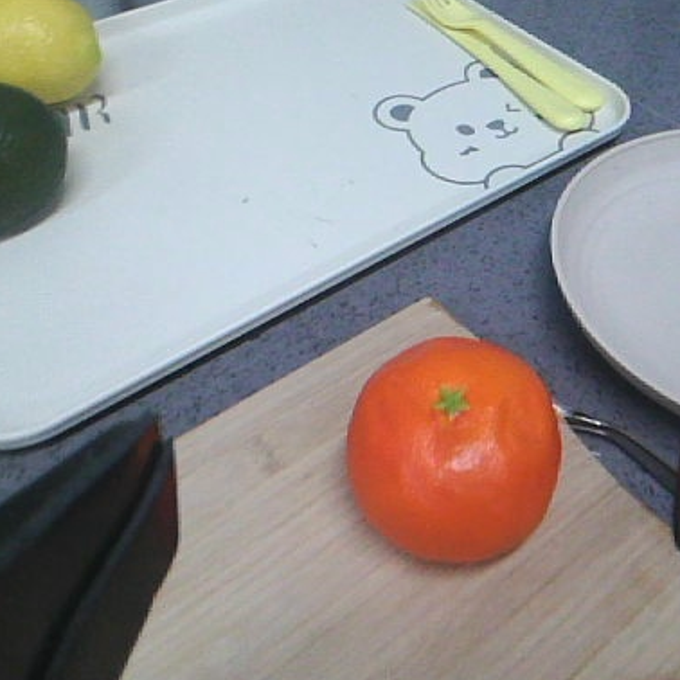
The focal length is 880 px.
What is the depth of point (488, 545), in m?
0.270
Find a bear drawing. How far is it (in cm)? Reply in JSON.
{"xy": [461, 132], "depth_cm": 48.9}
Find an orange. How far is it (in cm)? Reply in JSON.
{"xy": [454, 447], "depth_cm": 26.5}
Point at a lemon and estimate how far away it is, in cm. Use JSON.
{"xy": [18, 40], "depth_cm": 44.3}
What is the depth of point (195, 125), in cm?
48.3
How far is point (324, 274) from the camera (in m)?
0.386
